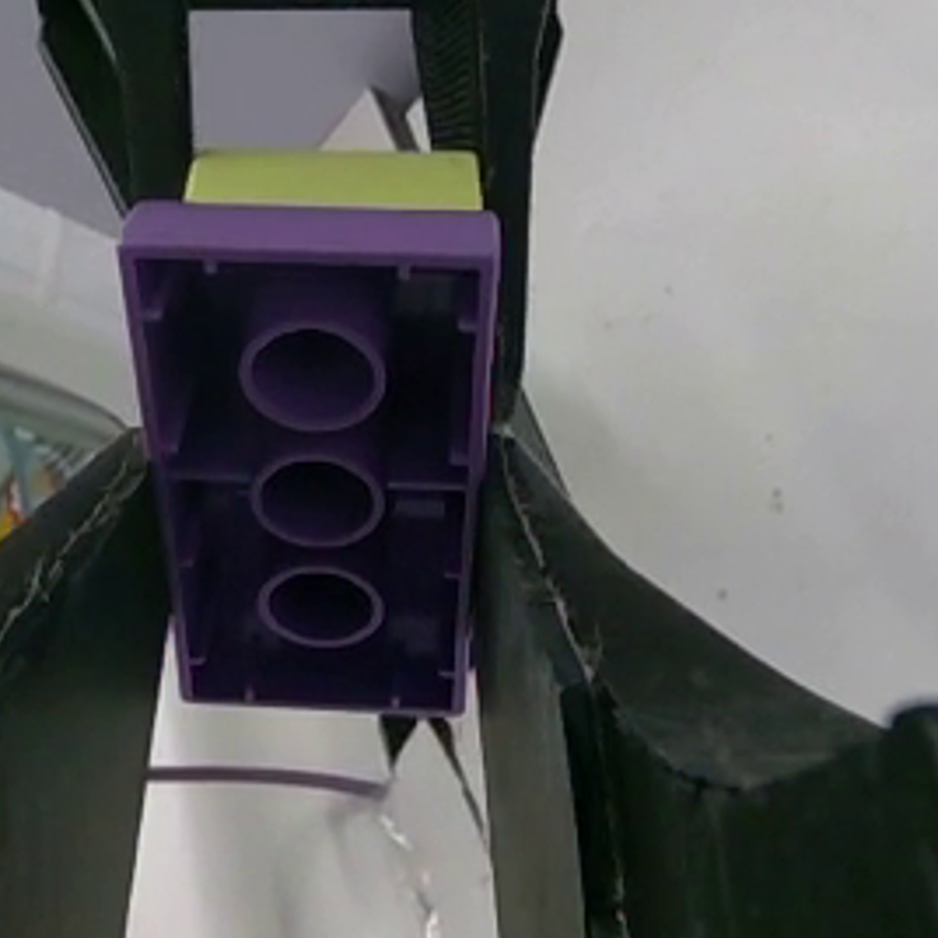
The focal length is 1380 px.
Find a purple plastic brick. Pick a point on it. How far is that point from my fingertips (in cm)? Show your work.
Where the fingertips would meet: pixel (323, 458), depth ≈ 14.9 cm
Purple plastic brick: pixel (313, 344), depth ≈ 12.6 cm
Forward = object depth − fingertip depth = 12.6 − 14.9 = -2.3 cm
Right of the fingertips ≈ 0.0 cm
Down from the fingertips ≈ -1.3 cm
Distance = √(forward² + right² + down²) = √((-2.3)² + 0.0² + (-1.3)²) = 2.6 cm
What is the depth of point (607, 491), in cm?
57.7
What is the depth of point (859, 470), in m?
0.478
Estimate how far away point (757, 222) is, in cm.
55.9
